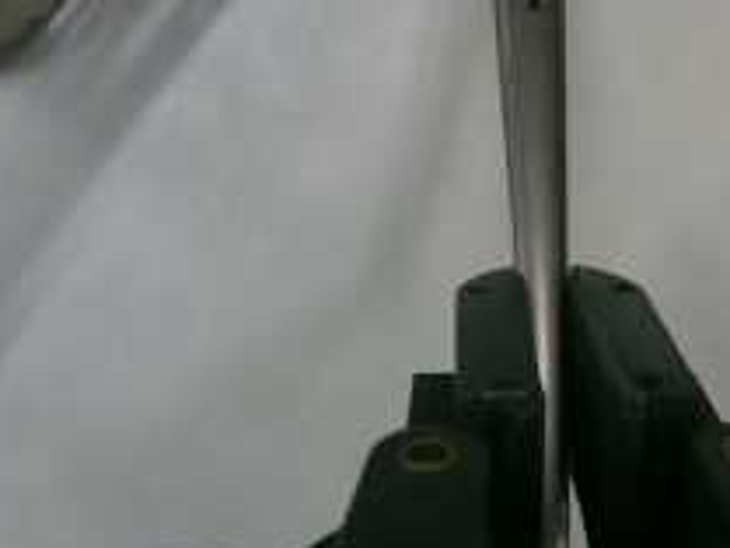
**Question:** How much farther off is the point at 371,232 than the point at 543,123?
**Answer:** 2.0 inches

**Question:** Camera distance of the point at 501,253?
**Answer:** 5.6 inches

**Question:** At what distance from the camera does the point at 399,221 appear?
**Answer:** 5.7 inches

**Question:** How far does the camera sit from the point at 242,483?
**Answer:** 5.5 inches

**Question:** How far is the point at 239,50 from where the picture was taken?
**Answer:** 6.0 inches

